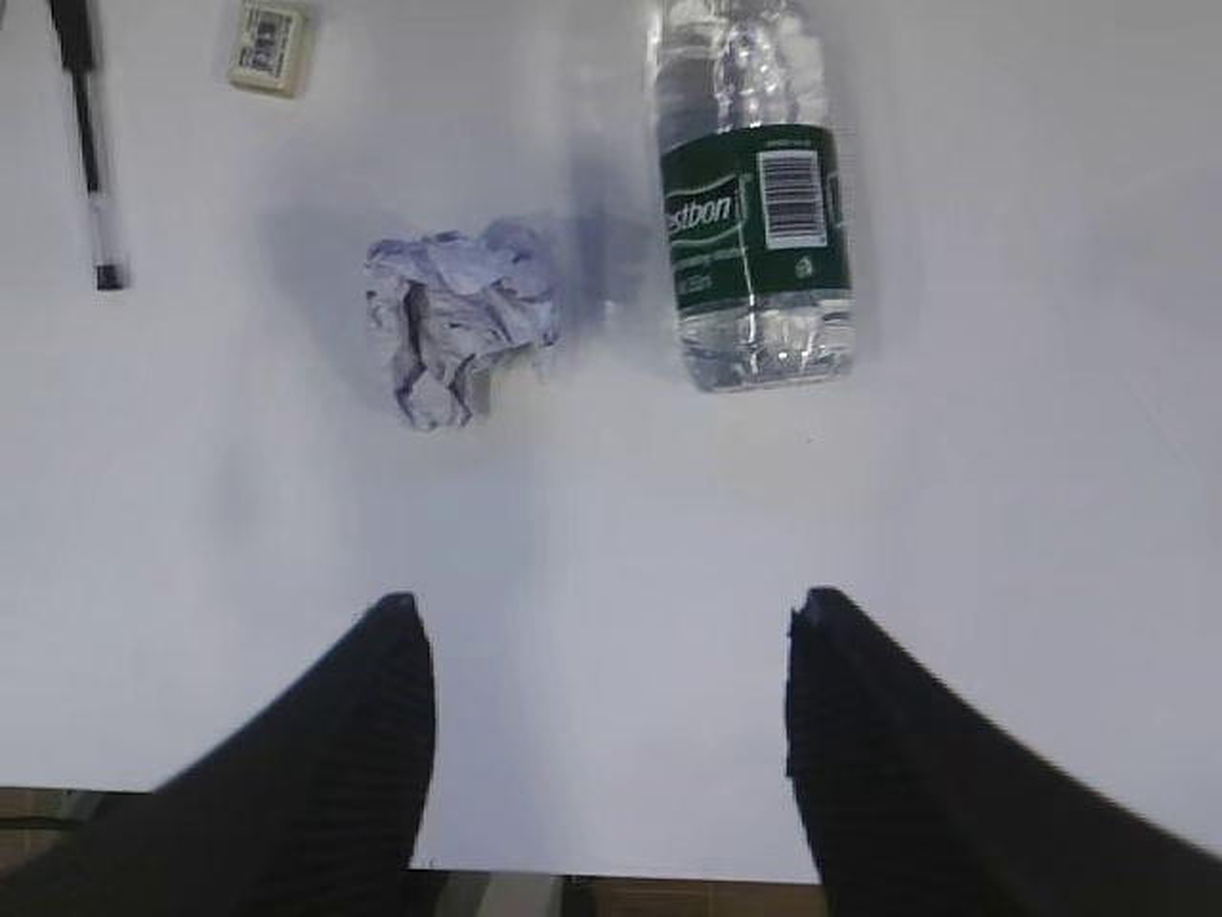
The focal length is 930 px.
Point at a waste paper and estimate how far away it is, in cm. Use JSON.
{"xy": [459, 325], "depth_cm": 30.4}
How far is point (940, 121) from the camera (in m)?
0.357
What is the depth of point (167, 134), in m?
0.356
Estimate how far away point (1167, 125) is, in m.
0.357
